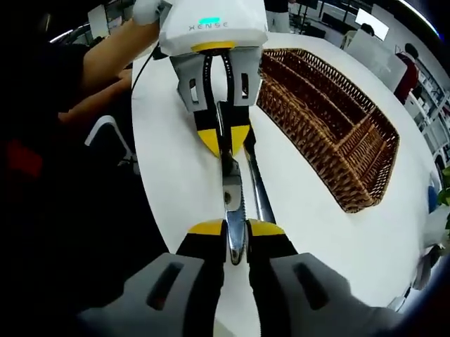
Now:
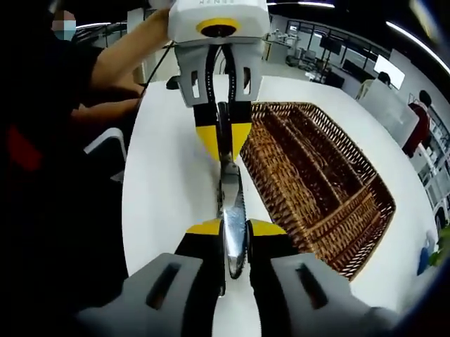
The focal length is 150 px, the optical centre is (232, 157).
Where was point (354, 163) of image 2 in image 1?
[353, 97]
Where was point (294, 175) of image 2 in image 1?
[304, 107]
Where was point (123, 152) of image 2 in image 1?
[120, 137]
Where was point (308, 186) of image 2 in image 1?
[319, 116]
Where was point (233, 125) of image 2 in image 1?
moved
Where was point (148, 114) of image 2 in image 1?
[141, 86]
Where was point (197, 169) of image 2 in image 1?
hidden
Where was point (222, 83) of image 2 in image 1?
hidden
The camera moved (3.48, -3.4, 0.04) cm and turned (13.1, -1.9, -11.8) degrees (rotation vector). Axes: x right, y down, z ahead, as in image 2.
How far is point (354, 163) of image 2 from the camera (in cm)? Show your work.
Match in image 1: (353, 97)
Lens distortion: too large to triangulate
Depth by eye ≈ 25.1 cm
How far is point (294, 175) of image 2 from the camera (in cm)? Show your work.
Match in image 1: (304, 107)
Lens distortion: too large to triangulate
Depth by eye ≈ 22.8 cm
